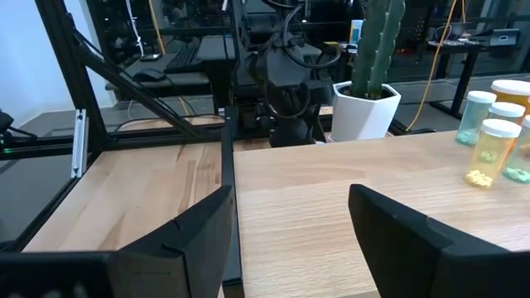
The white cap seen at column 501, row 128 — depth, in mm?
Approximately 224 millimetres
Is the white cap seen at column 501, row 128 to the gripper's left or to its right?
Right
